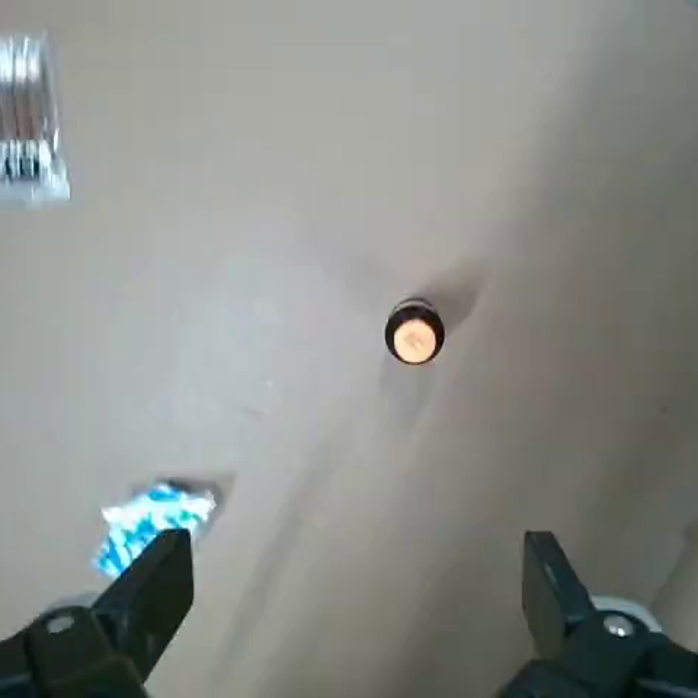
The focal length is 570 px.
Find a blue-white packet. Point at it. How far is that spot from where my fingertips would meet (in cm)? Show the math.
Where the fingertips would meet: pixel (360, 540), depth ≈ 15.6 cm
Blue-white packet: pixel (166, 505), depth ≈ 51.4 cm
Ahead = object depth - fingertip depth = 51.4 - 15.6 = 35.8 cm
Right of the fingertips ≈ -19.7 cm
Down from the fingertips ≈ 8.5 cm
Straight-line distance = √(ahead² + right² + down²) = √(35.8² + (-19.7)² + 8.5²) = 41.7 cm
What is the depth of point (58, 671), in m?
0.082
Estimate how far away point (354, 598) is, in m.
0.539
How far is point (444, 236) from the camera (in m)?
0.478
